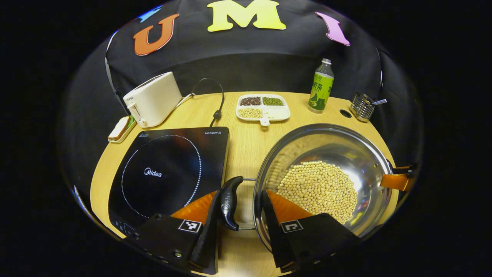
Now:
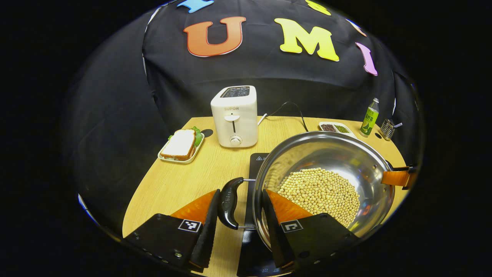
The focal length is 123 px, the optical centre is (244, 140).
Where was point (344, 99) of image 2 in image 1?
[299, 71]
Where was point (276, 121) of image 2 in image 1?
[199, 99]
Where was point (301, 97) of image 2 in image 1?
[235, 72]
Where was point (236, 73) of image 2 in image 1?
[169, 61]
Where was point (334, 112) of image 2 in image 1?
[286, 87]
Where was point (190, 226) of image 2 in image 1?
on the gripper
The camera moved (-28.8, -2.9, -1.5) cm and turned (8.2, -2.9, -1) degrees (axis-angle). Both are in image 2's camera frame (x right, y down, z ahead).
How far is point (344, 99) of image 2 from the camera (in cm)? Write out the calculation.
Match in image 1: (299, 71)
Lens distortion: too large to triangulate
Depth ≈ 49.1 cm
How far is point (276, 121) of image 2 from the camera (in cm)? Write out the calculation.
Match in image 1: (199, 99)
Lens distortion: too large to triangulate
Depth ≈ 48.7 cm
